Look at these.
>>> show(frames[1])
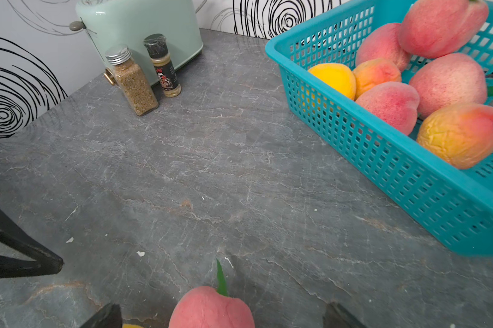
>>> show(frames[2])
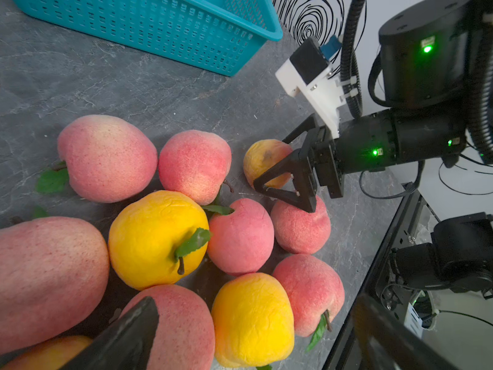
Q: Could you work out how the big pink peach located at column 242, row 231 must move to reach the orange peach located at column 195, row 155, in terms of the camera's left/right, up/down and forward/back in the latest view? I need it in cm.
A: left by 4.5, up by 6.8, forward by 0.5
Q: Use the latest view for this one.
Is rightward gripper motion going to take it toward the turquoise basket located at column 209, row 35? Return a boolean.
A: False
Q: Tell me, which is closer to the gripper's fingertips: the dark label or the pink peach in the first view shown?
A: pink peach
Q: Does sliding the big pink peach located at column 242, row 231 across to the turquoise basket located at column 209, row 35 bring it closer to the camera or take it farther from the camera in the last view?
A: farther
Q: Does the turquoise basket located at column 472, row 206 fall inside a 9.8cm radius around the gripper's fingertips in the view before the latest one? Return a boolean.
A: False
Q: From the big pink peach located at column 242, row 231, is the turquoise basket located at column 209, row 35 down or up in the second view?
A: up
